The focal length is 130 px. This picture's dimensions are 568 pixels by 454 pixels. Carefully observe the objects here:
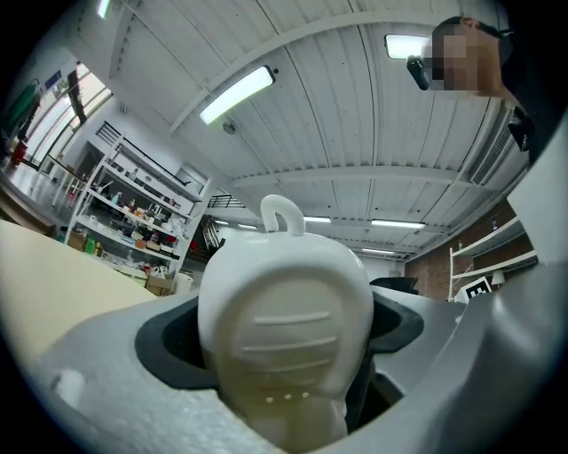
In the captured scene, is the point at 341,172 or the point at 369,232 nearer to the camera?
the point at 341,172

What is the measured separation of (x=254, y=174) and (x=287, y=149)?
1.137 meters

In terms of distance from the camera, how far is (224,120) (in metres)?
1.673

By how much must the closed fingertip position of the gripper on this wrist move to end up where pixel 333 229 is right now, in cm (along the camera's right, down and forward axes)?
(165.4, 15.4, 436.3)

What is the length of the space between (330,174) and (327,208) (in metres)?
1.461

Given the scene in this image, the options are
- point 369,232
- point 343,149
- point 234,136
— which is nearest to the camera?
point 343,149

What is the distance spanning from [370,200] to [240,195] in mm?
3331

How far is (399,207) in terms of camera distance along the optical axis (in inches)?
94.59

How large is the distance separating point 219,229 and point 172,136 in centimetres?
462.0

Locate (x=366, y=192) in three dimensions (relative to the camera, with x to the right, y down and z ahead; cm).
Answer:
(161.5, -60.7, 240.8)

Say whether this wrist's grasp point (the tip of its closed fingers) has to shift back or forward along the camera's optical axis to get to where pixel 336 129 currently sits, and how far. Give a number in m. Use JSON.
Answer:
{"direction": "forward", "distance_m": 1.369}

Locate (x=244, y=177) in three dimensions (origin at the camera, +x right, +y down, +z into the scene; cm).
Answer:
(-98.6, -110.8, 309.5)

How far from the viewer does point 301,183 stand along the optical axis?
108.28 inches

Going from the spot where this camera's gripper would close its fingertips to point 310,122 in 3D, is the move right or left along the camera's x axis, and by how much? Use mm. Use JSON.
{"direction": "right", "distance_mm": 318}

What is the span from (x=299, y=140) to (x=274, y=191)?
1690 millimetres

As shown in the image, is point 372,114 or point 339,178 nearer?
point 372,114

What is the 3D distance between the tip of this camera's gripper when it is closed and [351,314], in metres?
0.052

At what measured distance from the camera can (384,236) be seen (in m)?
3.885

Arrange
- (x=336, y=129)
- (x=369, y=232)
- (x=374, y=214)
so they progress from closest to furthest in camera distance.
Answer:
(x=336, y=129), (x=374, y=214), (x=369, y=232)

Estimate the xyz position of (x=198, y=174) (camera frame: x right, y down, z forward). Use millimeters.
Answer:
(-3886, -2202, 5211)

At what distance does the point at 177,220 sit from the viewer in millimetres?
2007

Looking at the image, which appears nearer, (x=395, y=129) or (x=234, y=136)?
(x=395, y=129)

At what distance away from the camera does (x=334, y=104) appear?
1.178 metres

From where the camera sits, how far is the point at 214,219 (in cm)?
605.5

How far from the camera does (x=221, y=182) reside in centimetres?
312.3

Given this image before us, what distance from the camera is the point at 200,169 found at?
2600 millimetres

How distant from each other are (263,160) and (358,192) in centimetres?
199.9
